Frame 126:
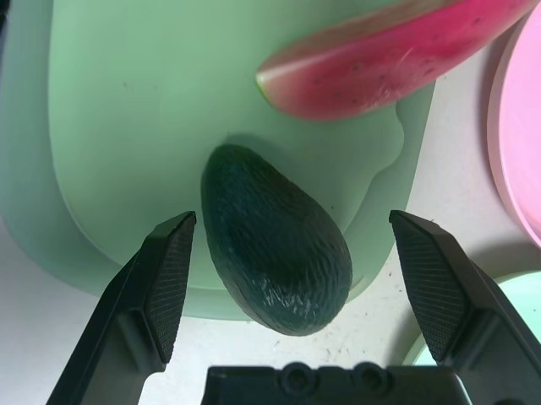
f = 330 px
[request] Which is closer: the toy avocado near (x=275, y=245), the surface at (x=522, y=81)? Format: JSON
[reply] {"answer": "toy avocado near (x=275, y=245)"}
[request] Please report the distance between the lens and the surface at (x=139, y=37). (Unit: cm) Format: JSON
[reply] {"answer_cm": 16.6}
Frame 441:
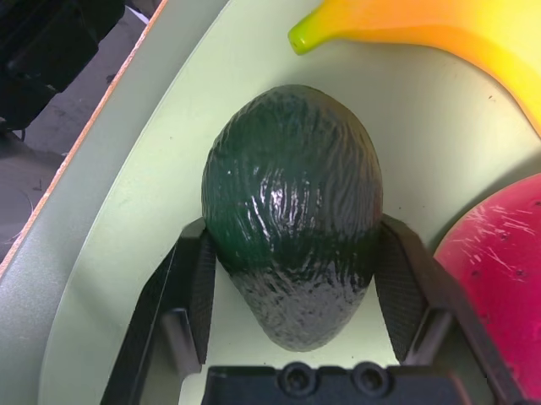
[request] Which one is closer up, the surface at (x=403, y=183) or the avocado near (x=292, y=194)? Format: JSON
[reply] {"answer": "avocado near (x=292, y=194)"}
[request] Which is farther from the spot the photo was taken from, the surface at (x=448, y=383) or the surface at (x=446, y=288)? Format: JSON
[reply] {"answer": "surface at (x=446, y=288)"}
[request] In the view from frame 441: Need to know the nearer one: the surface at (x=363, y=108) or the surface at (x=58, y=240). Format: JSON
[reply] {"answer": "surface at (x=58, y=240)"}
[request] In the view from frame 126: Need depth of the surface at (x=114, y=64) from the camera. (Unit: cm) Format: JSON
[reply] {"answer_cm": 16.6}
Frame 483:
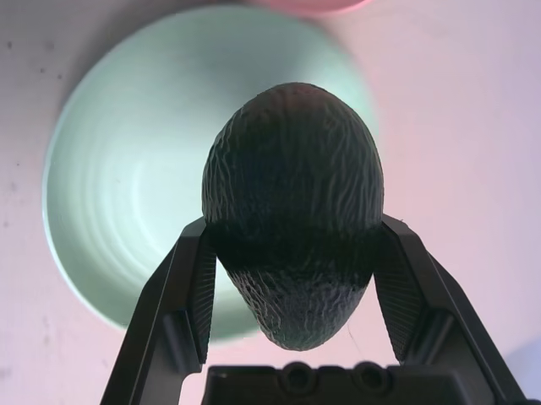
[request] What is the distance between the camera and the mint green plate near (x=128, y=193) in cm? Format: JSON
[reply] {"answer_cm": 16.5}
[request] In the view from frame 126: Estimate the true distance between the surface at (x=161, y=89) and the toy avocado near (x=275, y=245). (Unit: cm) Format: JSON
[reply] {"answer_cm": 10.7}
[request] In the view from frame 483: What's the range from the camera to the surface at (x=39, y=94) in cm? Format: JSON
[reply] {"answer_cm": 14.1}
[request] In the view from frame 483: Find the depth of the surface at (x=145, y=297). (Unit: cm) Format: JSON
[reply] {"answer_cm": 8.4}
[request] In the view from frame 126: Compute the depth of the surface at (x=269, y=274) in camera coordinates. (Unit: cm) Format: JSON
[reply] {"answer_cm": 11.4}
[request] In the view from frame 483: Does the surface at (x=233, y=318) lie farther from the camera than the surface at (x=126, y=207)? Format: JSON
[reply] {"answer": true}
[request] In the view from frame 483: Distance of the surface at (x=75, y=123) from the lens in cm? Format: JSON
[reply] {"answer_cm": 14.9}
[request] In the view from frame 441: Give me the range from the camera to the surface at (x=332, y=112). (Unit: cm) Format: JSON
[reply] {"answer_cm": 10.7}
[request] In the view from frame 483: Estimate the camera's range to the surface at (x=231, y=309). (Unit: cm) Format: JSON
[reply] {"answer_cm": 20.3}
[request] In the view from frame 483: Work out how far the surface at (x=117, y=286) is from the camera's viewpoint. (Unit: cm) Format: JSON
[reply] {"answer_cm": 18.4}
